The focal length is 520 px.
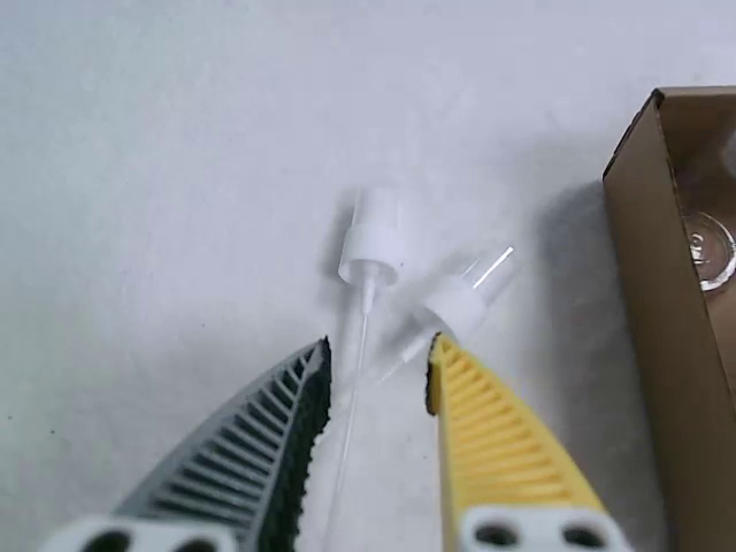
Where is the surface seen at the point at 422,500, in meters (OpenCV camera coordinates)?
(0.020, 0.083, 0.195)

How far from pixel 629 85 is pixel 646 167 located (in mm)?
84

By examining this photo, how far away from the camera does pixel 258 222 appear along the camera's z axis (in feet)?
0.809

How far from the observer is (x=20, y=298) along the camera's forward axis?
0.249 metres

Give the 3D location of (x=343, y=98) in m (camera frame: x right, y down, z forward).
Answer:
(-0.014, -0.094, 0.272)

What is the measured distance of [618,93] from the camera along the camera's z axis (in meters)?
0.257

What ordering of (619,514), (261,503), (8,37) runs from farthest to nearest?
(8,37)
(619,514)
(261,503)

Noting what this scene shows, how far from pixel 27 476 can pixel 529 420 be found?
0.213 meters

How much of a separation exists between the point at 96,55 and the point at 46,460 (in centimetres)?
22.9

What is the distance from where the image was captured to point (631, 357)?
8.55 inches

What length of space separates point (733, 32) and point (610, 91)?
7.9cm

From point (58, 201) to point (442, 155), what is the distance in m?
0.197

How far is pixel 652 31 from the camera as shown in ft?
0.888

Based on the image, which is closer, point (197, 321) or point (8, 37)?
point (197, 321)

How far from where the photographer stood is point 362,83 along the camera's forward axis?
10.82 inches

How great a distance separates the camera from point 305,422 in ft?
0.364

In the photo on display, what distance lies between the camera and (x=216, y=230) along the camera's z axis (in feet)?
0.811

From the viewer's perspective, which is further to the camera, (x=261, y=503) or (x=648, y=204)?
(x=648, y=204)

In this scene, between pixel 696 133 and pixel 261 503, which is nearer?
pixel 261 503

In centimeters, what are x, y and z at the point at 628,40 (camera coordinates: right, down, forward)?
(13.4, -12.3, 26.9)

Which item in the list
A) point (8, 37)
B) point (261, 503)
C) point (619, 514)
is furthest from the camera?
point (8, 37)

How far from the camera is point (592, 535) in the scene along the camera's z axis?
0.079 metres

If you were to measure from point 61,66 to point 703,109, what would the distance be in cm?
33.6
